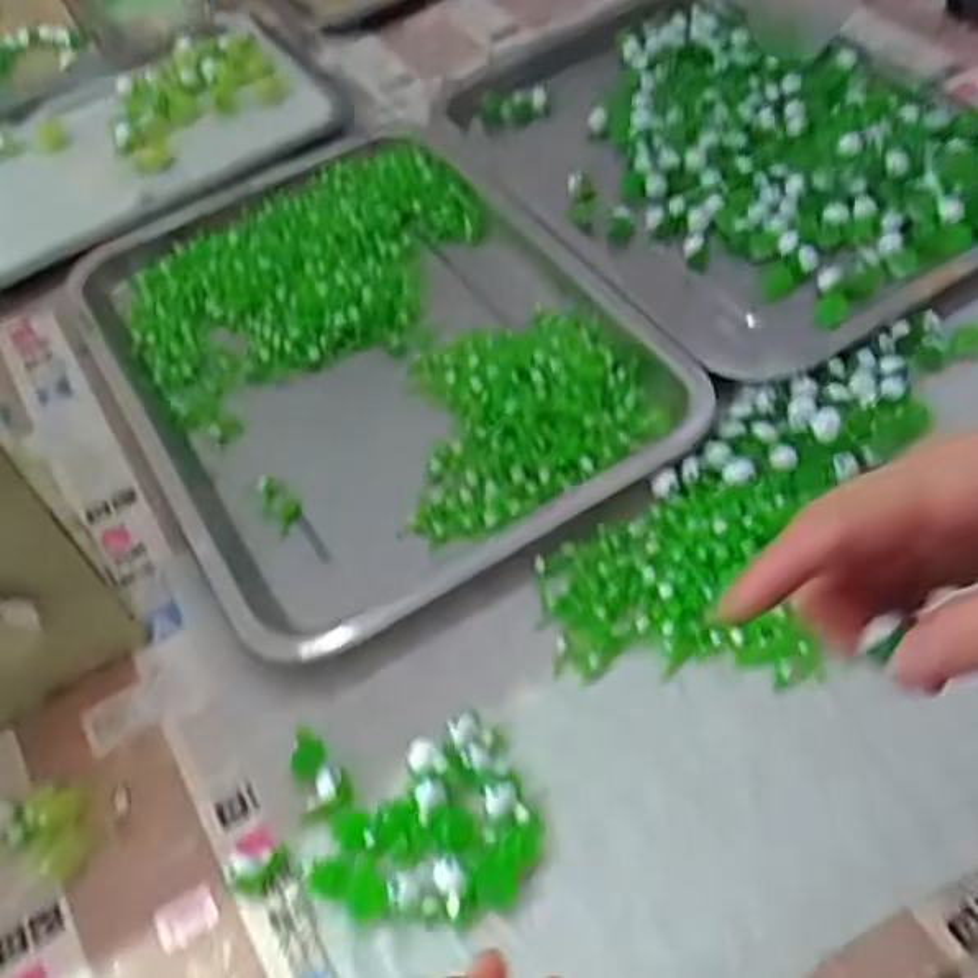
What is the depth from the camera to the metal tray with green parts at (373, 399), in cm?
55.5
